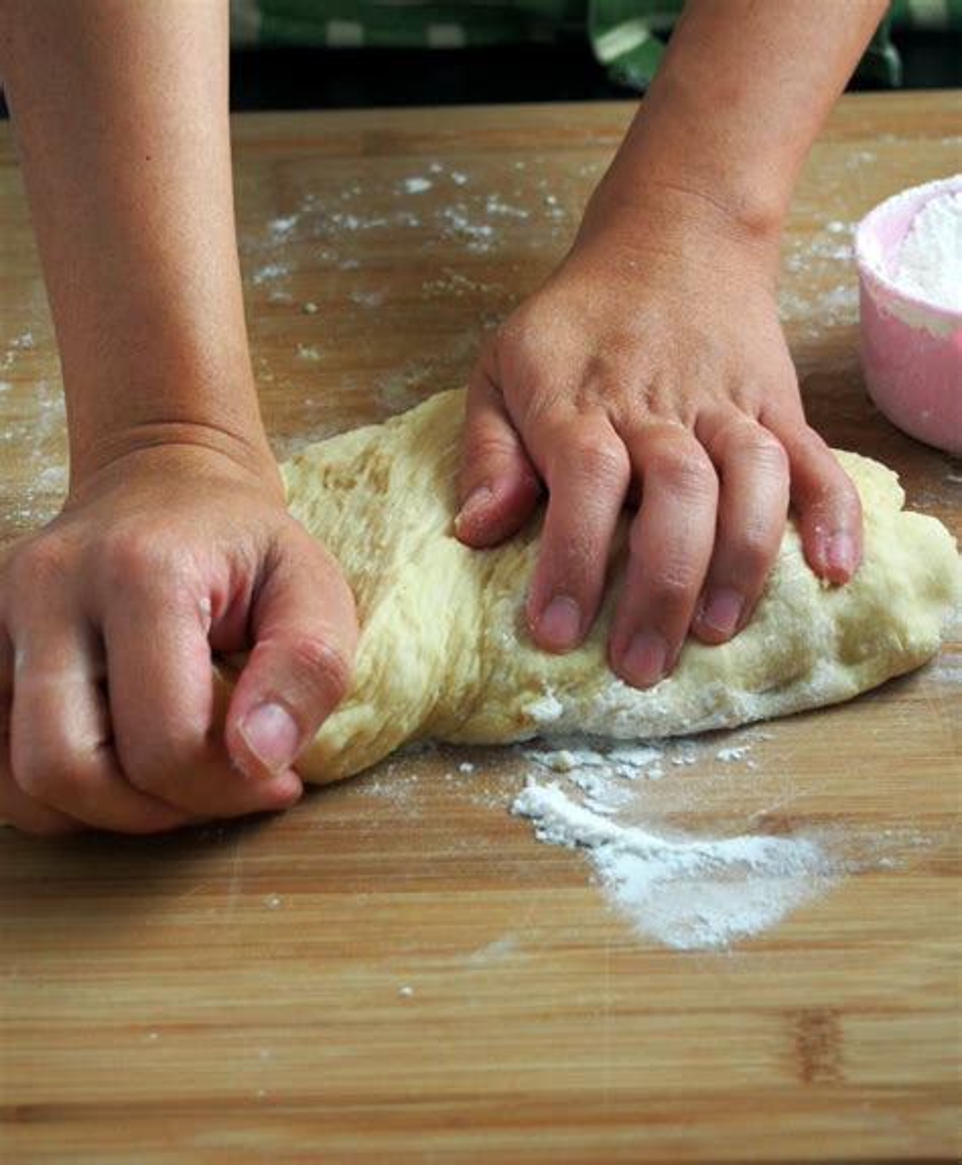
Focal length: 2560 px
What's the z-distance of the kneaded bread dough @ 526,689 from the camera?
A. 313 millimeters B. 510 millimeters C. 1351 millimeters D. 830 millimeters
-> D
